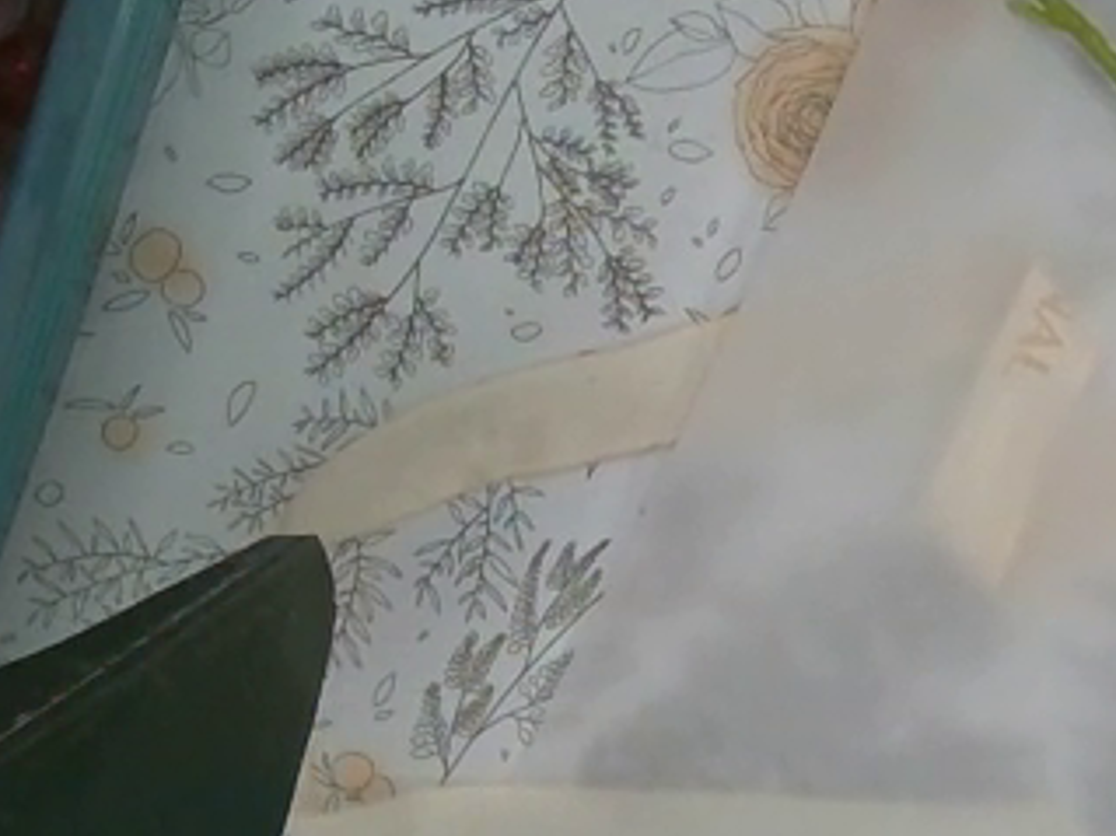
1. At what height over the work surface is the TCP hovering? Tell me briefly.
I'd estimate 176 mm.
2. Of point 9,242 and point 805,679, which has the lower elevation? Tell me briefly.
Point 805,679 is lower.
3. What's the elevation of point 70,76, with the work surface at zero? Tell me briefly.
It's 85 mm up.
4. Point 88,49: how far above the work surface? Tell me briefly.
It's 85 mm up.
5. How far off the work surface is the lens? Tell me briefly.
It's 324 mm up.
